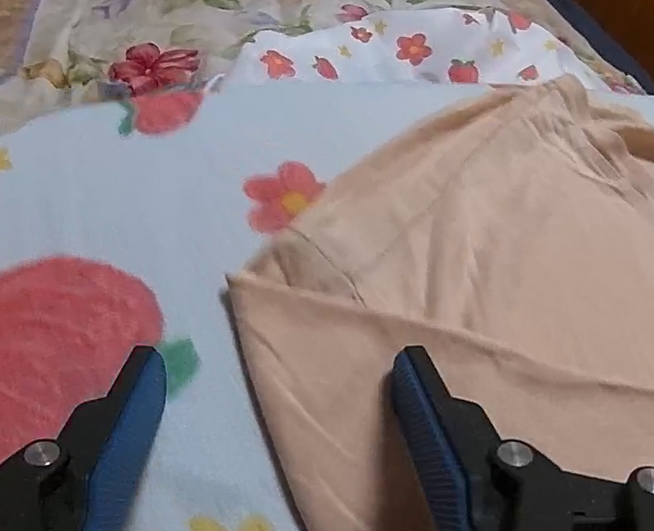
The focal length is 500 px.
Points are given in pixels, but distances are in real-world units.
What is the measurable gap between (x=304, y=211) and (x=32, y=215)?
0.089 meters

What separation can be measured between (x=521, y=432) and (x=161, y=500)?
9.1 cm

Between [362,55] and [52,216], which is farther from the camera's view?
[362,55]

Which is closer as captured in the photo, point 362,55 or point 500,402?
point 500,402

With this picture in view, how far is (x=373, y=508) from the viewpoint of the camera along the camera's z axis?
0.104 meters

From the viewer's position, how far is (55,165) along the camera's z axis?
0.154 m

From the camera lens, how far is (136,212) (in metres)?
0.147

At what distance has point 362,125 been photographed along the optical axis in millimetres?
181

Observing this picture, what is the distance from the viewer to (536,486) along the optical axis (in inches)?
2.70

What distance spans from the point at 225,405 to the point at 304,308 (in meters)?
0.032

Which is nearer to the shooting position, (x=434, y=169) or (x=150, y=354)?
(x=150, y=354)

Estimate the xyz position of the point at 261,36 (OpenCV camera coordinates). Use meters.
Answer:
(-0.069, -0.252, 0.503)

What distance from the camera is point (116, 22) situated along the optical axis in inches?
26.55

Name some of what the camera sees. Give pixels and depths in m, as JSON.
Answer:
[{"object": "pale blue fruit-print fleece blanket", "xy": [98, 220], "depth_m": 0.143}]

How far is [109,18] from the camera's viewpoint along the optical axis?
2.236ft

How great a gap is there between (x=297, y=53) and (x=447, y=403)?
49.6 centimetres

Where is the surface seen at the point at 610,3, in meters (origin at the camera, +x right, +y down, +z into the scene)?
(0.999, -0.866, 1.325)

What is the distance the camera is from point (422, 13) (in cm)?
65.1
